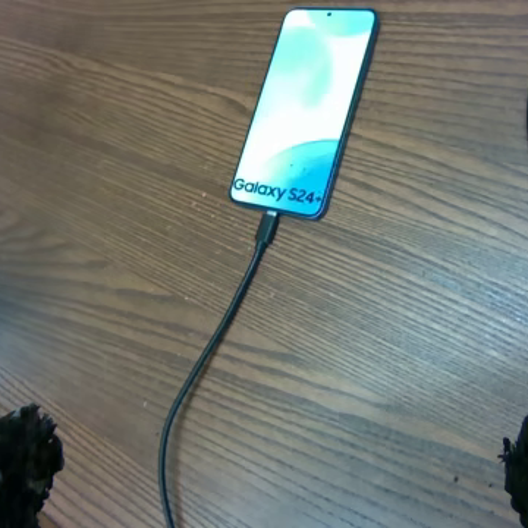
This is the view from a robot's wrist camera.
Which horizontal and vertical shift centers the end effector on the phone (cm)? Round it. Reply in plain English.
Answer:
Roughly 1 cm right and 3 cm up.
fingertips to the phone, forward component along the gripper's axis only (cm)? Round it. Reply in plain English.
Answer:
Approximately 29 cm.
